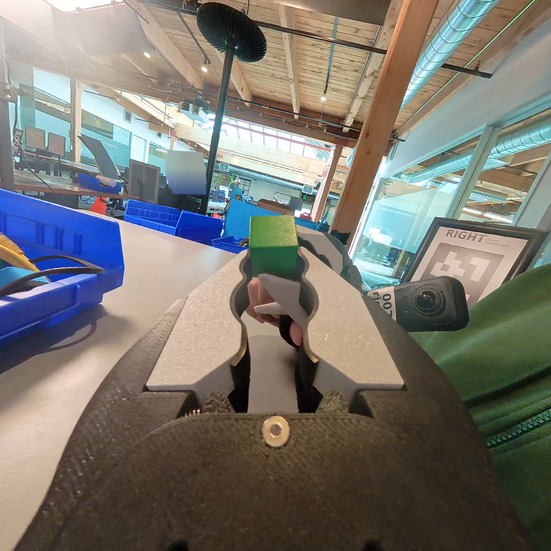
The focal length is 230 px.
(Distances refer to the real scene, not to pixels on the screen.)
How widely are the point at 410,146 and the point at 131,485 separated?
5.631 metres

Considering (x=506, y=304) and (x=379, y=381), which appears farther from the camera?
(x=506, y=304)

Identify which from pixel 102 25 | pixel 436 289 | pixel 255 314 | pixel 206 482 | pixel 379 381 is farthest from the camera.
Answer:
pixel 102 25

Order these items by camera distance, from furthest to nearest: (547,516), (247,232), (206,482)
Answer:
(247,232) > (547,516) > (206,482)

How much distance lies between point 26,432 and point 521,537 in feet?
0.741

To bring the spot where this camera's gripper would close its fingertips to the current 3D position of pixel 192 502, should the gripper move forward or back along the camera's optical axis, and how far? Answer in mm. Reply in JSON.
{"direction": "back", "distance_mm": 112}

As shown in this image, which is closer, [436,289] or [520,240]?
[436,289]

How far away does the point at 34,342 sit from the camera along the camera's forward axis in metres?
0.206

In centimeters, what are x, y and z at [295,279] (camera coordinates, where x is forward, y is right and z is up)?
(13.5, 1.2, -0.2)

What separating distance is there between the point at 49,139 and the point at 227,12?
15.130 feet

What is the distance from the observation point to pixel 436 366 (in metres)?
0.068

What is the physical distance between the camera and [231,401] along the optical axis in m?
0.200

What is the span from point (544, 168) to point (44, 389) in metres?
2.701

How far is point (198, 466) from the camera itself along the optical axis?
4.5 centimetres

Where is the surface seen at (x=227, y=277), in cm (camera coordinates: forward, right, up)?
(10.7, -2.2, -0.1)

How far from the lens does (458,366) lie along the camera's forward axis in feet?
0.724

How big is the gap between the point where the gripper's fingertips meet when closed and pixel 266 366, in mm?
158

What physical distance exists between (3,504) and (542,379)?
1.131 ft

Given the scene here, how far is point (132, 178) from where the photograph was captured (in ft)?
6.319

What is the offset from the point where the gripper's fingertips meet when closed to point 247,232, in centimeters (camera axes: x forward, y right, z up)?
(81.1, -11.7, 16.2)

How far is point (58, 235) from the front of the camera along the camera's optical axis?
27.3 cm

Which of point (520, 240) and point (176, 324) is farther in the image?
point (520, 240)

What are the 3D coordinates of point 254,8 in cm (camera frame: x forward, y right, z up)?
(292.8, -26.3, 338.5)

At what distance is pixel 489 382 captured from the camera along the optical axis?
0.651 ft

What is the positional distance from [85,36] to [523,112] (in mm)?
3181

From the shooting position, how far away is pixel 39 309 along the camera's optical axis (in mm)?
191

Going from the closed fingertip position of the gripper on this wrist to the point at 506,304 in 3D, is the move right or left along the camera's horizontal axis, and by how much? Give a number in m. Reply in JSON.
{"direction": "right", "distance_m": 0.258}
